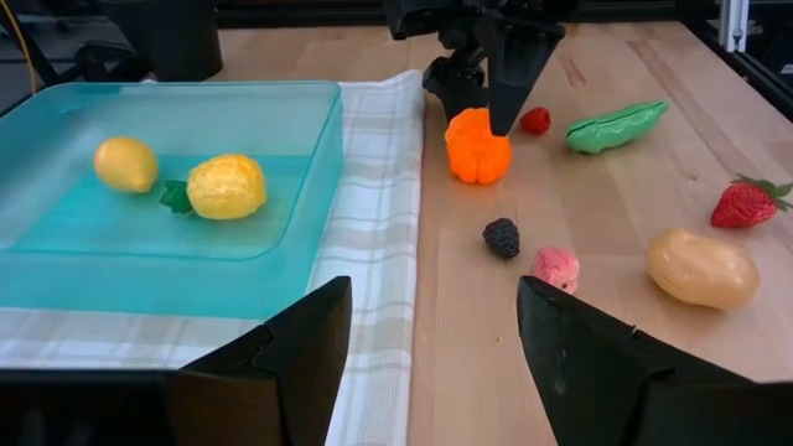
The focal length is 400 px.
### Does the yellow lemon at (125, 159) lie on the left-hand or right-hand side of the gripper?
left

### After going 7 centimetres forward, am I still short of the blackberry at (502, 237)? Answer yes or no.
yes

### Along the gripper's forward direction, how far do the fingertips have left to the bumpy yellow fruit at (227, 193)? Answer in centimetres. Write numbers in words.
seventeen centimetres

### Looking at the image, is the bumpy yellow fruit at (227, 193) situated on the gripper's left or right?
left

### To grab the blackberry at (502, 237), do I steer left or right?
right

